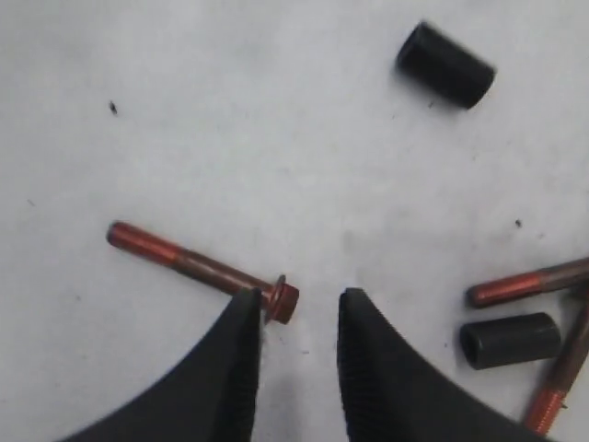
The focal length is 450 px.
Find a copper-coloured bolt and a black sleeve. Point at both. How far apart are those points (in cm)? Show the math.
Copper-coloured bolt: at (192, 262), depth ≈ 17.3 cm
Black sleeve: at (446, 63), depth ≈ 16.5 cm
Offset across the image ≈ 12.0 cm
Depth offset = 17.3 − 16.5 = 0.8 cm
Total distance = √(offset across the image² + depth offset²) = √(12.0² + 0.8²) = 12.0 cm
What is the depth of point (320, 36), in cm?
17.5
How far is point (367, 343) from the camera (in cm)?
8.5
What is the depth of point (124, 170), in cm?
17.2
